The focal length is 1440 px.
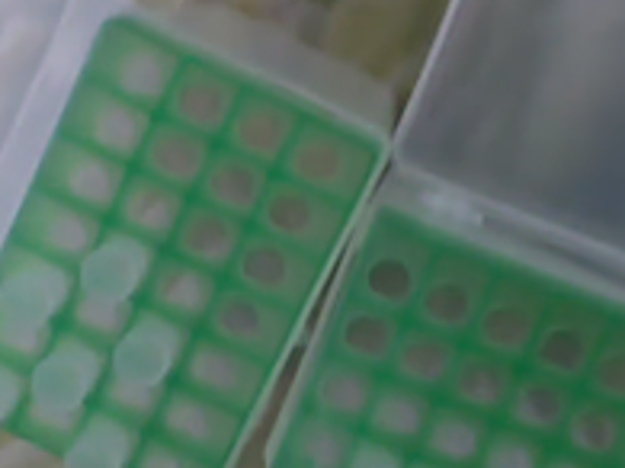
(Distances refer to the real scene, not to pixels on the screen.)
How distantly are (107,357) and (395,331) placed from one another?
0.080 m

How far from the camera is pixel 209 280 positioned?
395mm

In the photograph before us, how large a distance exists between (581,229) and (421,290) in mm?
139

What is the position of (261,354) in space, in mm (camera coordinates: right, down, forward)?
(-14, 33, 397)

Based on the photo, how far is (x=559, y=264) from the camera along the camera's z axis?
0.393m

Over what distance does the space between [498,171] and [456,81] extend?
3.5 centimetres

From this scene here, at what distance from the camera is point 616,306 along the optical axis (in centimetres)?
38.7

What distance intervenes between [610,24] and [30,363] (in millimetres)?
231

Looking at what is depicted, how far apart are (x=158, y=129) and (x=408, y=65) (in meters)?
0.146

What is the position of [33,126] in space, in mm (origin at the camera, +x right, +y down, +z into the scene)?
(-77, -30, 401)

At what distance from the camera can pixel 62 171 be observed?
39.3cm

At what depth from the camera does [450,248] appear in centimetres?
38.8

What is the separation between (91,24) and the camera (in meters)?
0.395

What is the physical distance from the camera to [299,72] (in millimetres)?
497

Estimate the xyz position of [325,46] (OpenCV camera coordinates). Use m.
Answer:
(0.005, -0.067, 0.511)

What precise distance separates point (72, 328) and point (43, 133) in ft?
0.178

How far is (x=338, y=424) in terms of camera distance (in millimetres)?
400

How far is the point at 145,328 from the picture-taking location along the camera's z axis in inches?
15.64
